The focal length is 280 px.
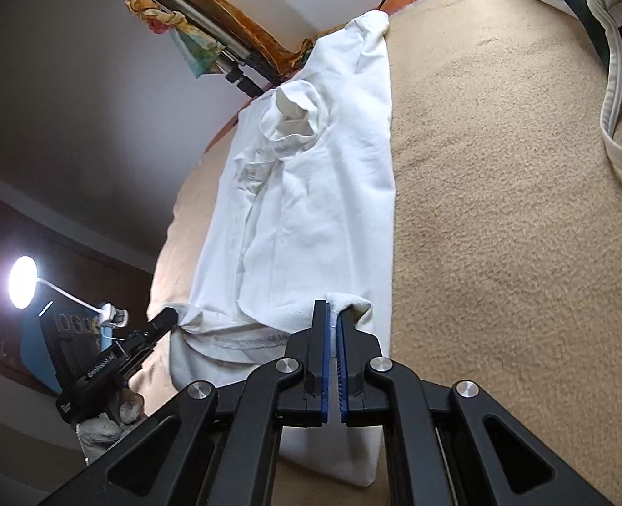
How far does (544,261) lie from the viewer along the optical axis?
0.243ft

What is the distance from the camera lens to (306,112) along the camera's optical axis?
0.204 metres

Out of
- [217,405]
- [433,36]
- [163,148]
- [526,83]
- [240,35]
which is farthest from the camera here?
[163,148]

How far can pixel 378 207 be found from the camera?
14.1 centimetres

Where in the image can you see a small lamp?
(23, 281)

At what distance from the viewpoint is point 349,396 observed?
2.84 inches

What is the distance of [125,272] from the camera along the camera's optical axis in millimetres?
1293

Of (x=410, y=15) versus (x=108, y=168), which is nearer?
(x=410, y=15)

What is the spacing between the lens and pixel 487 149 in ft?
0.351

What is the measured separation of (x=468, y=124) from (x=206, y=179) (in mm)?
426

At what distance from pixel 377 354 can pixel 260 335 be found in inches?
3.54

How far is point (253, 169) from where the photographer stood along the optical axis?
249mm

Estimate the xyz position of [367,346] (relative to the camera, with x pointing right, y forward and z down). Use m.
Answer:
(0.019, 0.092, 0.032)

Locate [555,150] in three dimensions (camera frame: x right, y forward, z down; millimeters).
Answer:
(104, 78, -42)

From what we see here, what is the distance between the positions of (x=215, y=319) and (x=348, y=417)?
13.9 centimetres

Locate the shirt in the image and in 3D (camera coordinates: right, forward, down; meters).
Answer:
(316, 188), at (0.004, 0.180, -0.042)

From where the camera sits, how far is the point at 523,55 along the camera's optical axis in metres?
0.099

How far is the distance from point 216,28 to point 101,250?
53.11 inches

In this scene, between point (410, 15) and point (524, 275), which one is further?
point (410, 15)
